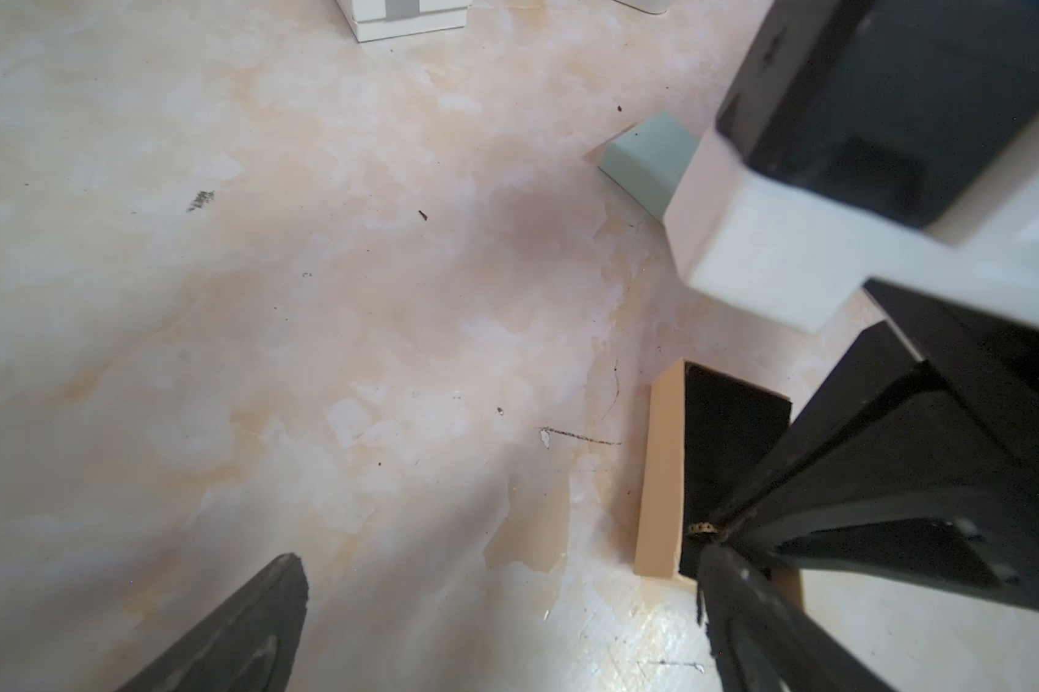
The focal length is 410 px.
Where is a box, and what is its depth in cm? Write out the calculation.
Location: (720, 420)
Edges: (657, 577), (730, 377)
Apparent size = √((730 − 657)² + (577 − 377)²) = 213 px
Physical size ≈ 7.8 cm
Distance from the camera = focal length × physical size ÷ apparent size = 410 × 7.8 ÷ 213 = 15.0 cm
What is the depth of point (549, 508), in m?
0.159
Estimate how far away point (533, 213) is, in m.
0.217
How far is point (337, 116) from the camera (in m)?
0.218
